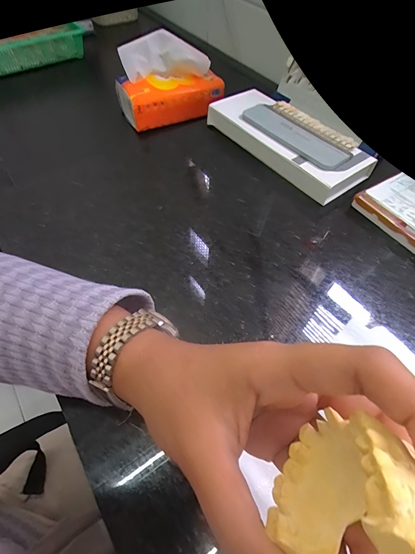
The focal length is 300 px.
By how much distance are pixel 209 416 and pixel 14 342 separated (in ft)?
0.427

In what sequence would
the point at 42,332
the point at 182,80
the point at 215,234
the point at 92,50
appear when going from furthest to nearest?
the point at 92,50
the point at 182,80
the point at 215,234
the point at 42,332

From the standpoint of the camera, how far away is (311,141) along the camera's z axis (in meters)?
0.363

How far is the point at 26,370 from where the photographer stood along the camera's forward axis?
0.185m

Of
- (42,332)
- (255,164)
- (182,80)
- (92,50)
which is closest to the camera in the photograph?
(42,332)

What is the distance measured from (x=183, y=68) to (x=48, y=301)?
495 millimetres

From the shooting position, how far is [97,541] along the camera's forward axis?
1.059 feet

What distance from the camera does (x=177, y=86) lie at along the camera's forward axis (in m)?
0.517

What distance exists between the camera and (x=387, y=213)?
319mm

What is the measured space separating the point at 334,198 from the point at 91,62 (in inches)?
29.57

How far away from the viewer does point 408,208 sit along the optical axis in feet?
1.037

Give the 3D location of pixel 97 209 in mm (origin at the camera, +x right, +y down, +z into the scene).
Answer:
(-116, -72, 317)

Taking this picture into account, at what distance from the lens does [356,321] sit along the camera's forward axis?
26.4 cm

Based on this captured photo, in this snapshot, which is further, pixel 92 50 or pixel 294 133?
pixel 92 50

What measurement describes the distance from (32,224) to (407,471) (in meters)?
0.350

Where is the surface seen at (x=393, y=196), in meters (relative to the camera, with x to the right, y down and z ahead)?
(0.202, -0.087, 0.325)

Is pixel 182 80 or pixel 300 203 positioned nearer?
pixel 300 203

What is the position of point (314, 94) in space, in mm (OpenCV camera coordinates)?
(142, -241, 397)

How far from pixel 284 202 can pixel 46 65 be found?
674 millimetres

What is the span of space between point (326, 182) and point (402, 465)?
30.2 cm

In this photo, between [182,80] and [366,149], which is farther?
[182,80]

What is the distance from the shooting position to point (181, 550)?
0.583 ft

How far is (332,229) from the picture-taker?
0.323 metres
